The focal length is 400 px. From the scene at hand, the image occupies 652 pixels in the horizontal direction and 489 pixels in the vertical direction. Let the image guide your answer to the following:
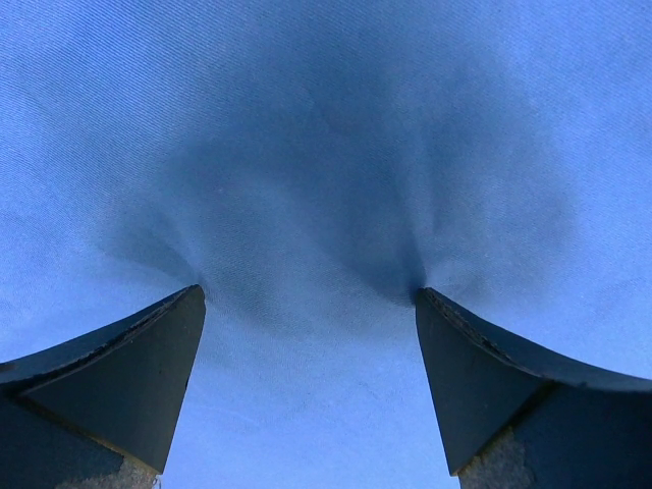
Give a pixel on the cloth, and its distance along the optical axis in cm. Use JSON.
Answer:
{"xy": [316, 153], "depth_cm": 12.5}

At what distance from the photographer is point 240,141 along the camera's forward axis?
12.4cm

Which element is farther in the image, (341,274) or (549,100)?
(341,274)

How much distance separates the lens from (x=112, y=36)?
110 mm

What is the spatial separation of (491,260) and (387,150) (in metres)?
0.057

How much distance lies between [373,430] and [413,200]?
129 mm

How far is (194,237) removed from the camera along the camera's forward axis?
144 mm

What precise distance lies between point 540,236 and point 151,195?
135mm

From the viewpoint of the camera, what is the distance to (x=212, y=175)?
13.1cm

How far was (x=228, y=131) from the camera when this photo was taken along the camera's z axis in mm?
123

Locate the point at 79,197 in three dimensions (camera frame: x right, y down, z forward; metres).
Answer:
(-0.085, -0.017, 0.138)

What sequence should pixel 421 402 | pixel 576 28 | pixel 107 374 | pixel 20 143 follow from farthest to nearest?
1. pixel 421 402
2. pixel 20 143
3. pixel 576 28
4. pixel 107 374

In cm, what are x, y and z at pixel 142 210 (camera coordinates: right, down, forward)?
(-6.4, -1.3, 13.9)

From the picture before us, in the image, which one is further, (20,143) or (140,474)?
(20,143)

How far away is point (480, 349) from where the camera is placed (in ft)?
0.291

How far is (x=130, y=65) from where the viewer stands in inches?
4.49

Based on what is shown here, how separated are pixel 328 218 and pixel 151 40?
7.4cm

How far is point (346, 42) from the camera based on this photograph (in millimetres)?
108
